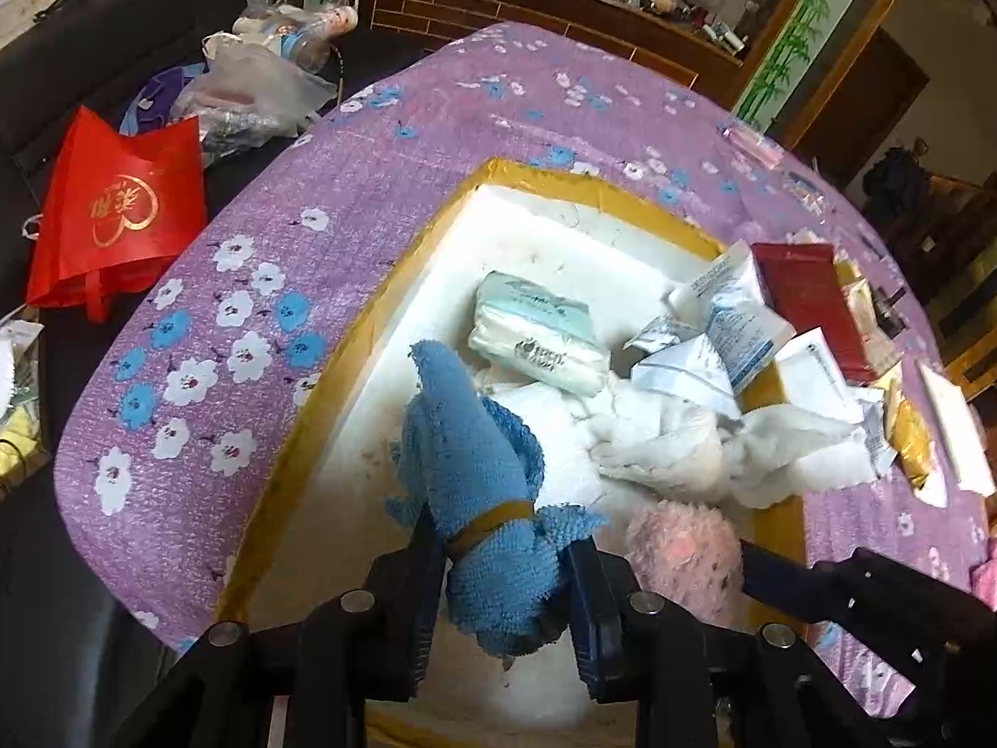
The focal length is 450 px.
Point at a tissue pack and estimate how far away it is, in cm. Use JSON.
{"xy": [543, 331], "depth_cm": 15.6}
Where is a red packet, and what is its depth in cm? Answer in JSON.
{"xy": [812, 302], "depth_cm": 28.5}
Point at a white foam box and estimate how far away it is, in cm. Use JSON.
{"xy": [427, 280], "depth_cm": 21.4}
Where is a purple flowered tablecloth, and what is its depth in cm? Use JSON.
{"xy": [231, 287], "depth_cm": 18.2}
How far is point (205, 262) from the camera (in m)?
0.184
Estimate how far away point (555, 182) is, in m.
0.249
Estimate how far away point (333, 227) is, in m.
0.218
